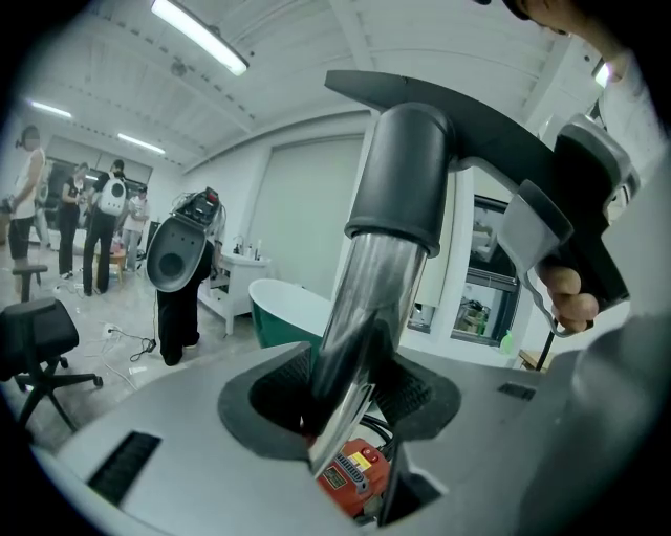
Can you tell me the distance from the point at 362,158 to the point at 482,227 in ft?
4.69

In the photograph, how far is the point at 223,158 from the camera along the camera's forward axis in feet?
8.04

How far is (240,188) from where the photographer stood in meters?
2.10

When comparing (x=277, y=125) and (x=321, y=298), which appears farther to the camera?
(x=277, y=125)

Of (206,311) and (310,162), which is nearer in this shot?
(206,311)

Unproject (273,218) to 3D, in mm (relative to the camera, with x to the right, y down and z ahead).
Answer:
(-877, -633, 2010)

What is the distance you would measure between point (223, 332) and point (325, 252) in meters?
1.36

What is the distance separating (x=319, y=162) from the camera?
1.84 meters

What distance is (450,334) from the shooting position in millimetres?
1104

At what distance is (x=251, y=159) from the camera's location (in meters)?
2.11

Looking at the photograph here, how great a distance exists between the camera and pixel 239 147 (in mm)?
2302

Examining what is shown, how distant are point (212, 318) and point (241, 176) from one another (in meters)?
2.16

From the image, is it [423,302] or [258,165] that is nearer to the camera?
[423,302]

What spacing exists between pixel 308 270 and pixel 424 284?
1.21 metres

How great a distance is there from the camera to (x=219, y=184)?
235.4cm

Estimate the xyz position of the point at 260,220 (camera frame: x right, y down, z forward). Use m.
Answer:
(-1.106, -0.639, 2.089)

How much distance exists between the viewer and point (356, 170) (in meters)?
1.67

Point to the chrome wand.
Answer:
(361, 325)
